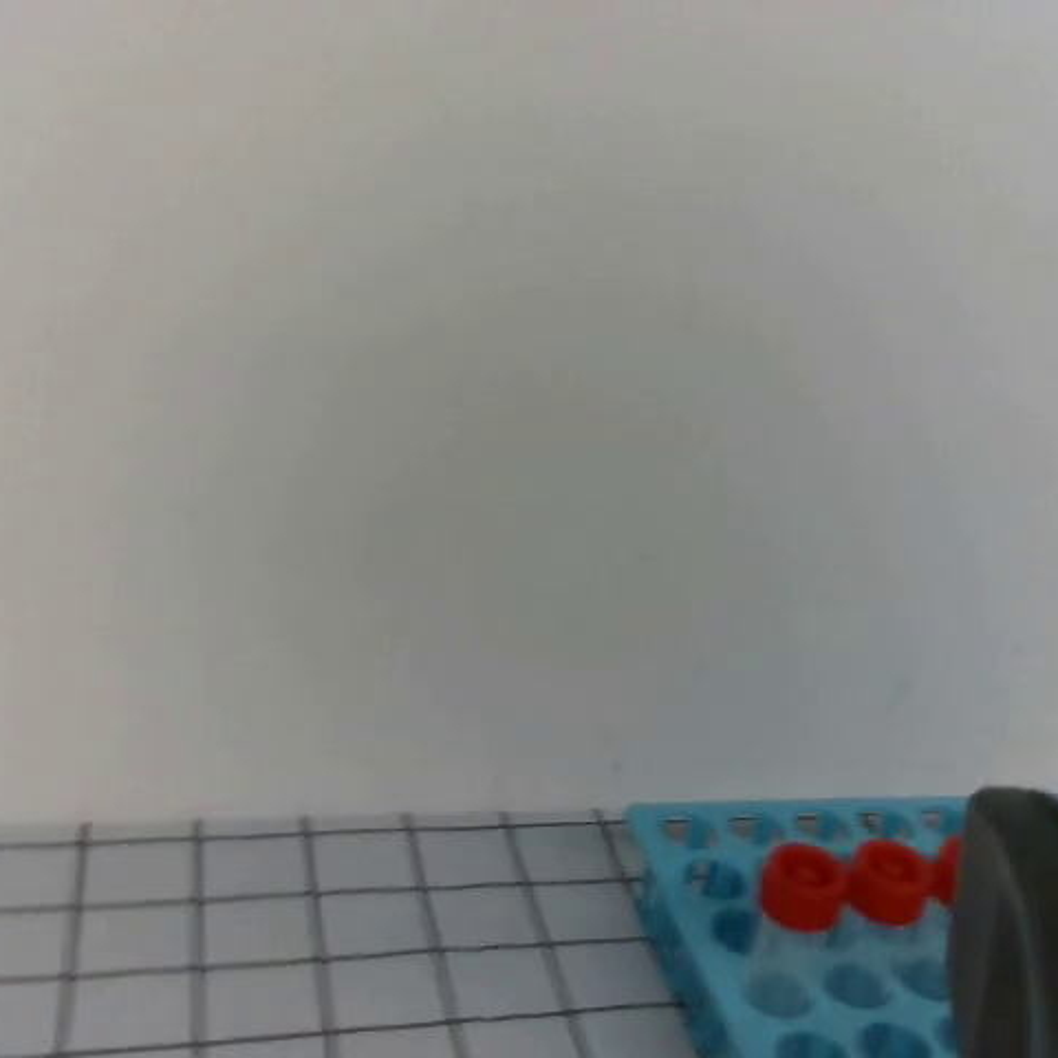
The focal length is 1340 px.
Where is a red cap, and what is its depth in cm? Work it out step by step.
Pixel: (803, 880)
Edges: (761, 887), (845, 887)
Apparent span = 845 - 761 = 84 px
Actual span ~ 3.3 cm
Distance = focal length * actual span / apparent span = 1340 * 3.3 / 84 = 52.6 cm
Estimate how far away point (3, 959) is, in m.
0.54
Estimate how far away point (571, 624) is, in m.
0.64
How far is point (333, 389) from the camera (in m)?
0.56
